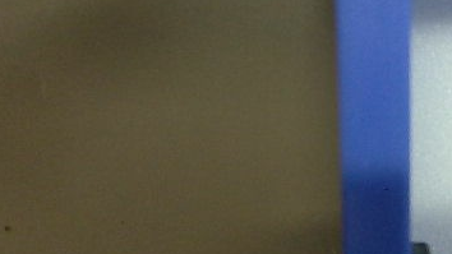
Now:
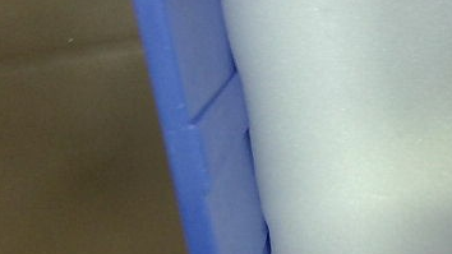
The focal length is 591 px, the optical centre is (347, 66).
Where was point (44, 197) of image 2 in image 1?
[32, 32]
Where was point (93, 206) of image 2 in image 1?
[100, 54]
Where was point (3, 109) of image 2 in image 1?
out of view
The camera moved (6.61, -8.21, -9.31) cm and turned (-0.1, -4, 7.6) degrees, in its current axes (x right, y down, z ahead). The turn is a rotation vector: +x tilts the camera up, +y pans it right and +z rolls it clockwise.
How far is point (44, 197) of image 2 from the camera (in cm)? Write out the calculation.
Same point in image 1: (32, 32)
Lens distortion: small
With the camera's turn undone = (32, 32) rotated by (0.1, 4, -7.6) degrees = (81, 70)
Disparity in y = 70 - 197 = -127 px
Pixels from centre = 70 - 66 = 4 px
Depth = (focal length * move down - pixels from centre * move ahead) / disparity = (591 * (-8.21) - 4 * (-9.31)) / (-127) = (-4852.11 - (-37.24)) / (-127) = -4814.87 / (-127) = 37.9 cm
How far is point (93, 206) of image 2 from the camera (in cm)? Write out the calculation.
Same point in image 1: (100, 54)
Lens distortion: small
With the camera's turn undone = (100, 54) rotated by (0.1, 4, -7.6) degrees = (148, 83)
Disparity in y = 83 - 206 = -123 px
Pixels from centre = 83 - 66 = 17 px
Depth = (focal length * move down - pixels from centre * move ahead) / disparity = (591 * (-8.21) - 17 * (-9.31)) / (-123) = (-4852.11 - (-158.27)) / (-123) = -4693.84 / (-123) = 38.2 cm
